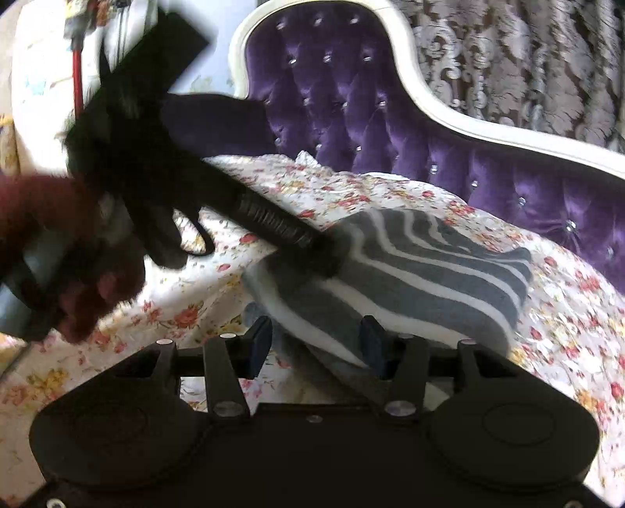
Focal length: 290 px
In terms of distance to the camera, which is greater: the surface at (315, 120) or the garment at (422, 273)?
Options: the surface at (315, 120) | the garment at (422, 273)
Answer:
the surface at (315, 120)
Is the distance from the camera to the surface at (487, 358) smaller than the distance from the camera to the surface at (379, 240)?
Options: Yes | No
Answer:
Yes
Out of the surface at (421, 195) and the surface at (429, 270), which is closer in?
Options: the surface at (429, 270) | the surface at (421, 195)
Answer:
the surface at (429, 270)
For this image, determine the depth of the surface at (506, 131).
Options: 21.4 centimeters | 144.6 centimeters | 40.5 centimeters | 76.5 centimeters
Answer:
40.5 centimeters
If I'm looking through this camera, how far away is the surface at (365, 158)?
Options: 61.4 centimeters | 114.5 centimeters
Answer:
61.4 centimeters
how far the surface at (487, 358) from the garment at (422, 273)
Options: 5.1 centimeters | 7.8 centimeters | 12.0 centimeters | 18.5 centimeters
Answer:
12.0 centimeters
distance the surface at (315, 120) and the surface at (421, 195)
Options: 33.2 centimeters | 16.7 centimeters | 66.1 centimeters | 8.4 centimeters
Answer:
33.2 centimeters
